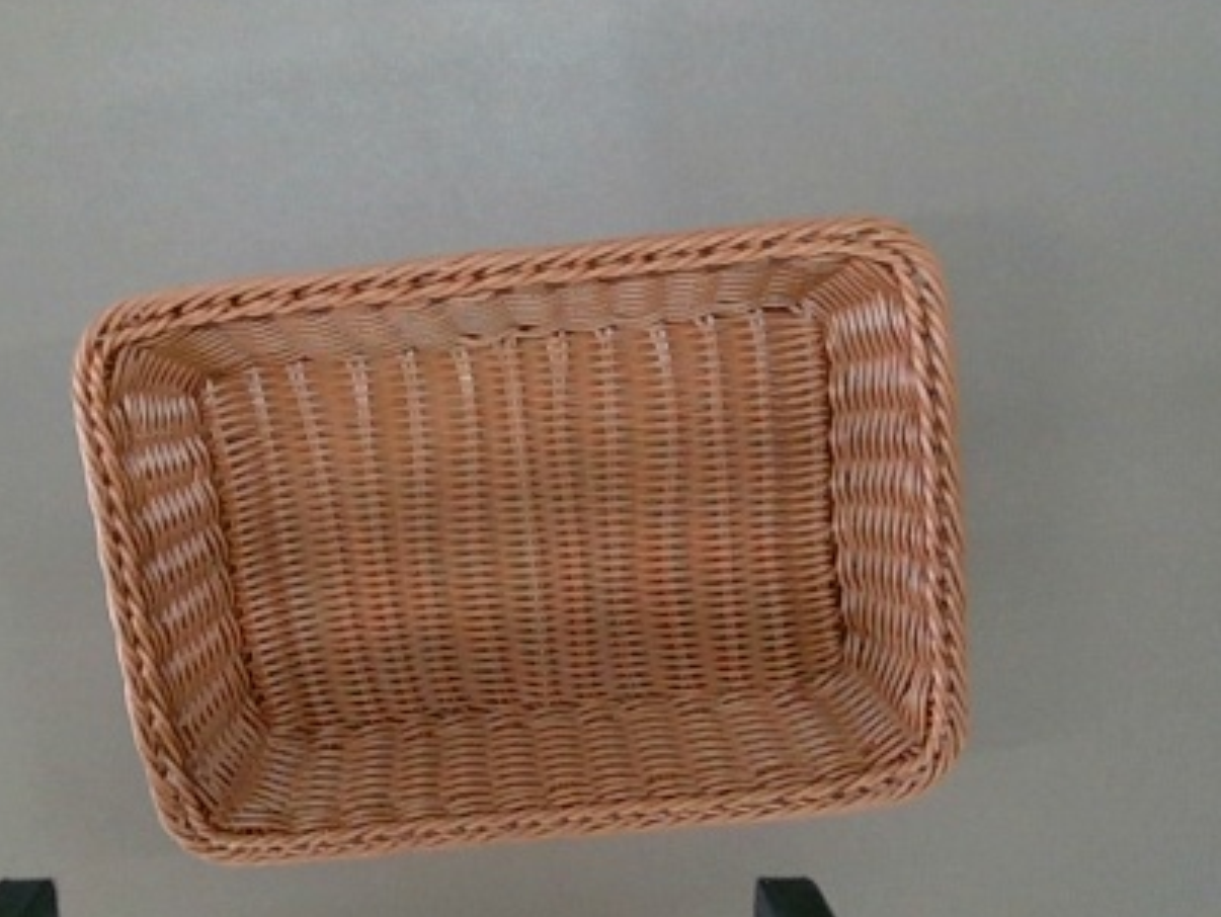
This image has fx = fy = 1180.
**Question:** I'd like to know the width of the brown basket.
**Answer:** 23.8 centimetres

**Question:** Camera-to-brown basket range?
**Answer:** 52.8 centimetres

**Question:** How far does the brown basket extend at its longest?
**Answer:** 33.5 centimetres

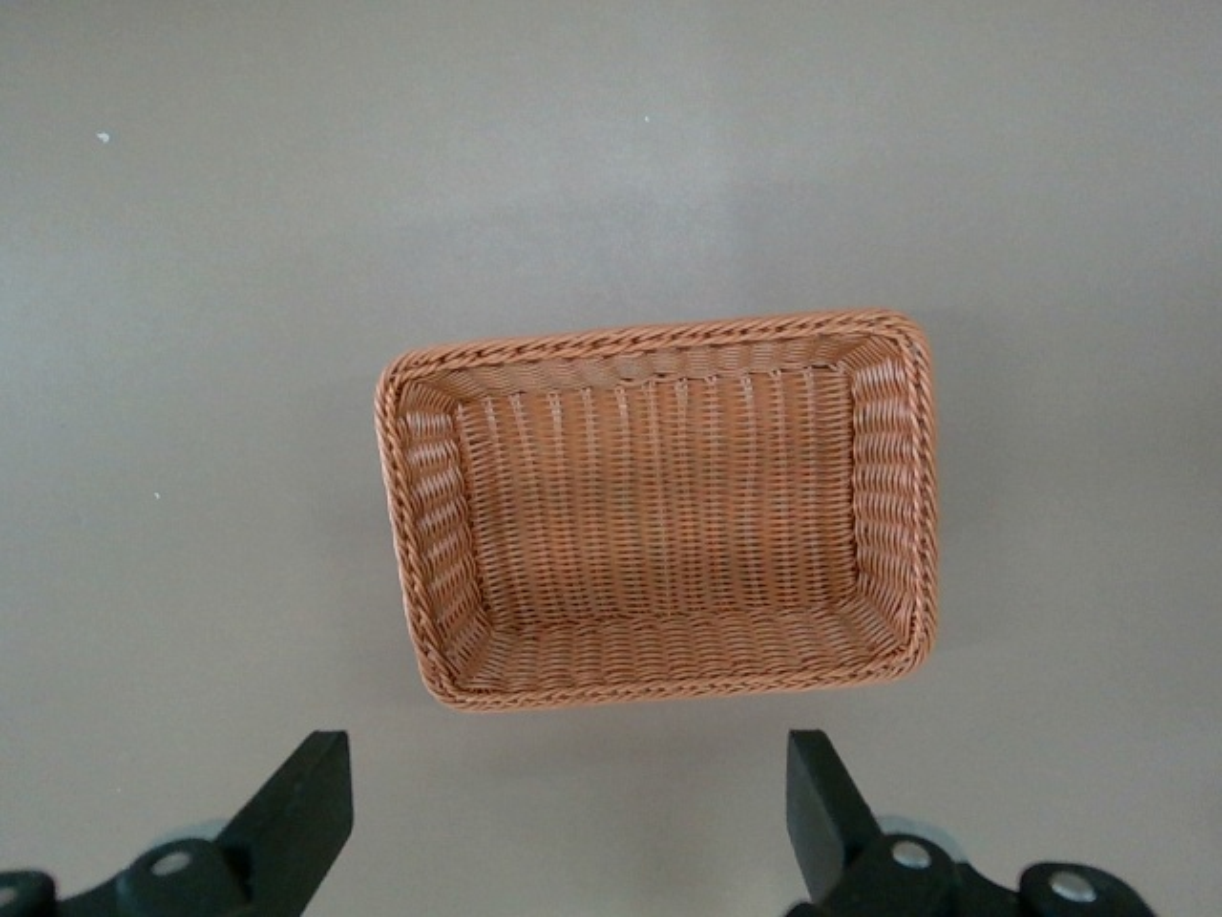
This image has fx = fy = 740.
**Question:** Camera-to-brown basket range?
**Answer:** 52.4 centimetres

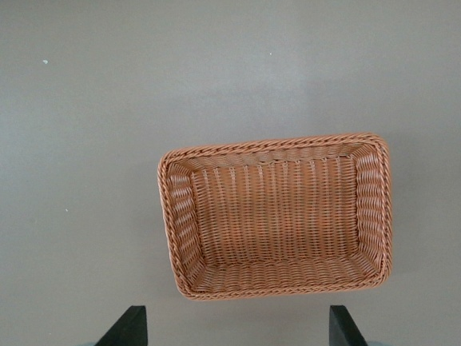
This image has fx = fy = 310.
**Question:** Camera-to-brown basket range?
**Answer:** 52.5 centimetres

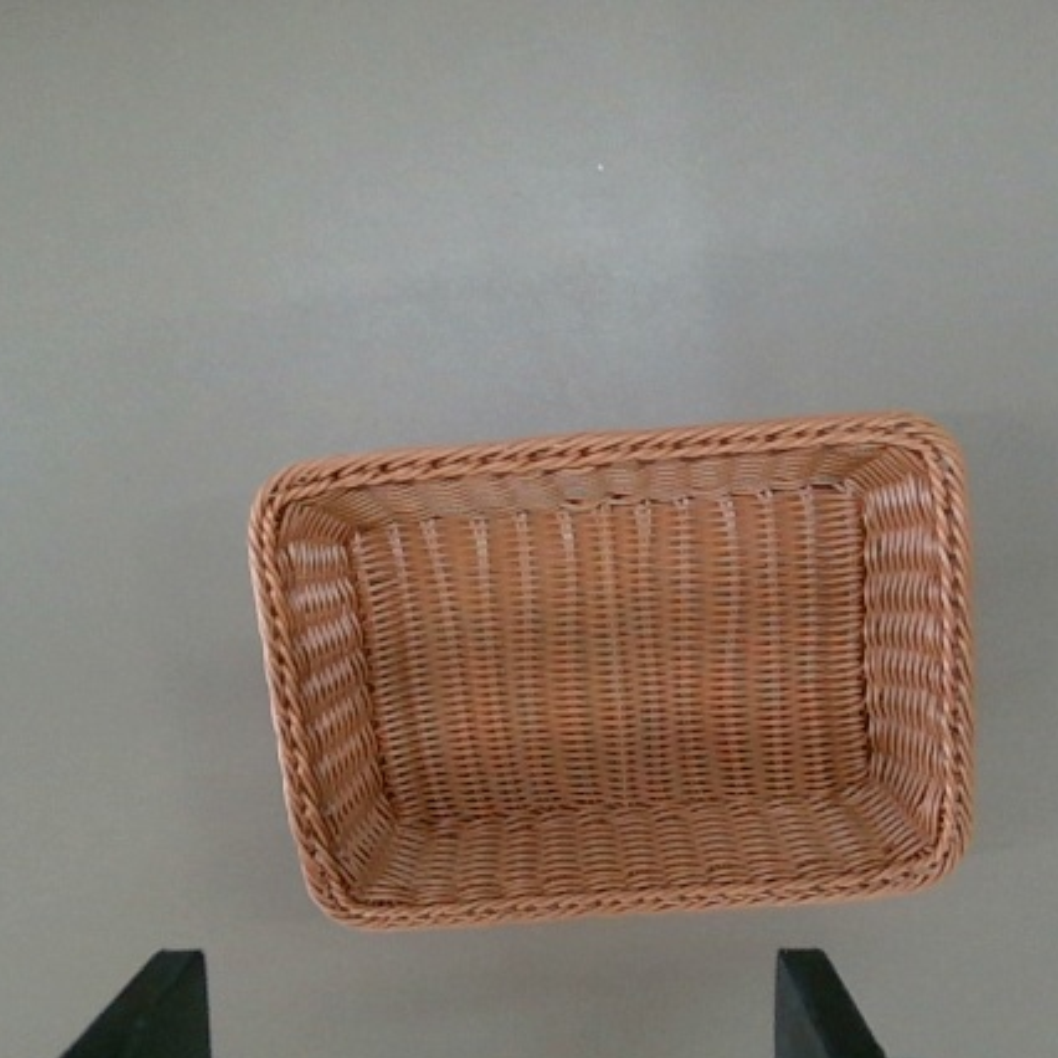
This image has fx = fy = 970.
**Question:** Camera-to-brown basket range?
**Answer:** 52.7 centimetres

